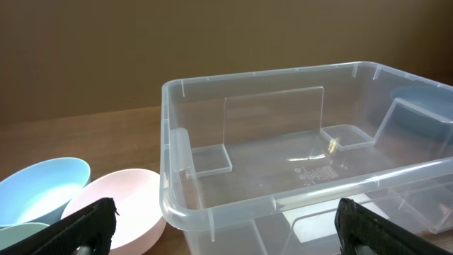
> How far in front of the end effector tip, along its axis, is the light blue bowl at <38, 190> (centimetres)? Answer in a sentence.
The forward offset of the light blue bowl at <38, 190> from the gripper's fingertips along the approach axis is 18.6 centimetres.
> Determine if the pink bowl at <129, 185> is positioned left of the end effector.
yes
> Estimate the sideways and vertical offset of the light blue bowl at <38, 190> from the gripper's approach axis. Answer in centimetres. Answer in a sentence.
To line the gripper up with the light blue bowl at <38, 190> in its own frame, it should move 27.6 centimetres to the left and 15.6 centimetres down.
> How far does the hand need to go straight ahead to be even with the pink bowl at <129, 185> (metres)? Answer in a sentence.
In the gripper's forward direction, the gap from the tips to the pink bowl at <129, 185> measures 0.174 metres.
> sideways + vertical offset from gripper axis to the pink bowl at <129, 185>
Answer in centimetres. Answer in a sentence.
The alignment correction needed for the pink bowl at <129, 185> in the end effector's frame is 13.2 centimetres to the left and 13.4 centimetres down.
